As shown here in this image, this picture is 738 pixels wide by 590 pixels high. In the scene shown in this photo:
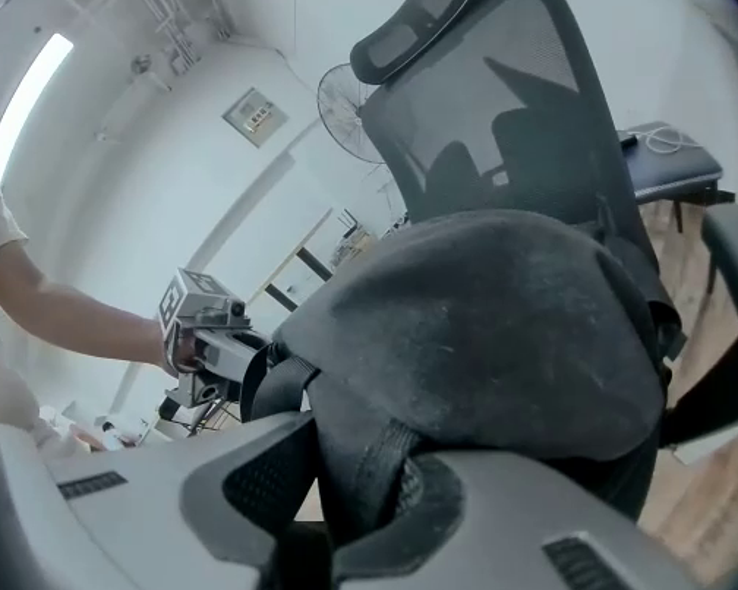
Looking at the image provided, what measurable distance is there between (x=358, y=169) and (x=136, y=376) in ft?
13.015

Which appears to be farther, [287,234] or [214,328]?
[287,234]

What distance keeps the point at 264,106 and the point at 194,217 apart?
1372mm

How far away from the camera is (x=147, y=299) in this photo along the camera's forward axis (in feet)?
5.832

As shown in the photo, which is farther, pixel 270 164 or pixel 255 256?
pixel 255 256

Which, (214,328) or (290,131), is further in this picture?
(290,131)

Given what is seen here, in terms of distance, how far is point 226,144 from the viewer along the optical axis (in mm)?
1688

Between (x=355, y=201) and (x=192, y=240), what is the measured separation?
1805 millimetres

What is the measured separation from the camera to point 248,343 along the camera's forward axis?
0.759 ft

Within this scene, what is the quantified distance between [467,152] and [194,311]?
20.45 inches

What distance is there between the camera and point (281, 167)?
200.3 cm

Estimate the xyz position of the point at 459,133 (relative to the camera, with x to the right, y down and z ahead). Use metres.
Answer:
(0.185, -0.314, 0.376)

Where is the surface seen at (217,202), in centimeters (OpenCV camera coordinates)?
(-150.6, -96.9, 183.1)

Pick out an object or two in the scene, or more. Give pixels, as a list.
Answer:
- bag (492, 333)

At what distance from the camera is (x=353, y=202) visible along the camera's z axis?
7.588ft

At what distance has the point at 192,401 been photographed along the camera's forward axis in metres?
0.189

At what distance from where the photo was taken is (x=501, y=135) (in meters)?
0.320

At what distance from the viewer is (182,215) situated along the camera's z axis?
67.95 inches
